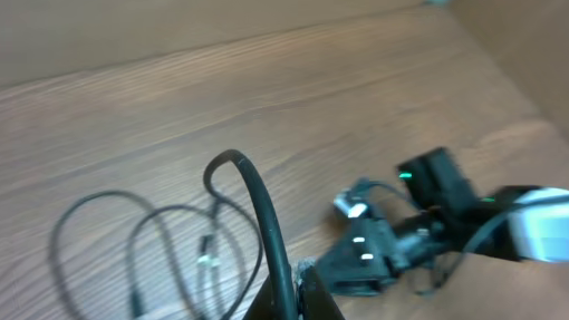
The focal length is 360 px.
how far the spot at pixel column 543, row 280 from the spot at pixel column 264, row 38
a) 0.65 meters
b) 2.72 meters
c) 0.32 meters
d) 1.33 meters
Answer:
a
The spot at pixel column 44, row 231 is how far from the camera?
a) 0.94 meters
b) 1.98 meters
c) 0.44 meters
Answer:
c
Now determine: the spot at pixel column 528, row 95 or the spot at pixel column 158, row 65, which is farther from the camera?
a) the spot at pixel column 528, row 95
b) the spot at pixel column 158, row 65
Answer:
a
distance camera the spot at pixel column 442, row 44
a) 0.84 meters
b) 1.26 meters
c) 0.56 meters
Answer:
a
